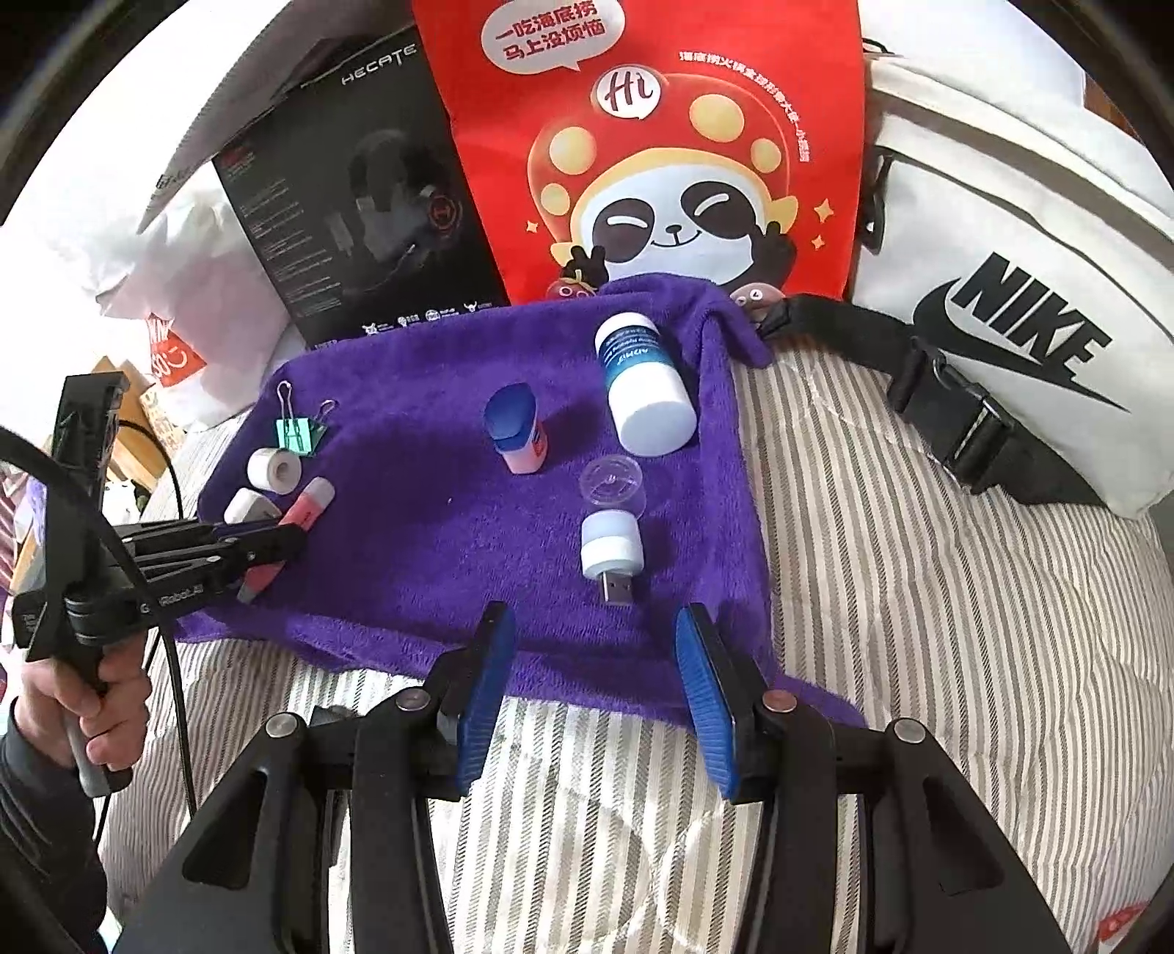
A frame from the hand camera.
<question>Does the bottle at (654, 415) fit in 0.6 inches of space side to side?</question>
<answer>No.</answer>
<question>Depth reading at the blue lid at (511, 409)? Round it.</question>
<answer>8 inches.</answer>
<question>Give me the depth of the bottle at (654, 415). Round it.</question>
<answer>7 inches.</answer>
